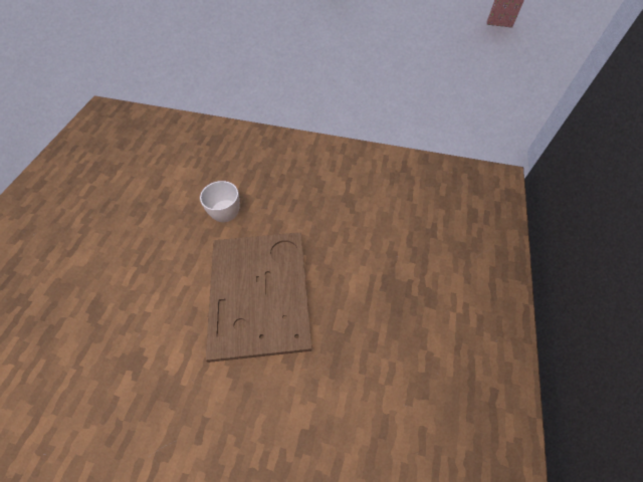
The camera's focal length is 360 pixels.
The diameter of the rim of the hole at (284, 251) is 1.7 inches.
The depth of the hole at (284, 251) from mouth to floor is 0.2 inches.
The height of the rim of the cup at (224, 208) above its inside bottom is 1.6 inches.
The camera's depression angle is 57°.
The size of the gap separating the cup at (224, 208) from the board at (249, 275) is 1.4 inches.
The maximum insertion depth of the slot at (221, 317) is 0.2 inches.
